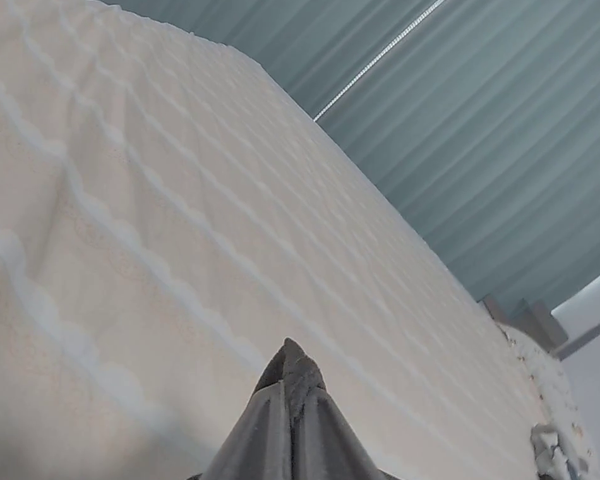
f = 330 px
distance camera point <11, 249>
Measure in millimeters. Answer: 129 mm
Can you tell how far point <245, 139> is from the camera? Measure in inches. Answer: 18.8 in
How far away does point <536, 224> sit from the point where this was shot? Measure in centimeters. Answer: 144.0 cm
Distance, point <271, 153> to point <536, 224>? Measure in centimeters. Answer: 154.1 cm
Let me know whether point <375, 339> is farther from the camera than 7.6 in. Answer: yes
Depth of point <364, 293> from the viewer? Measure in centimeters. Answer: 43.5 cm
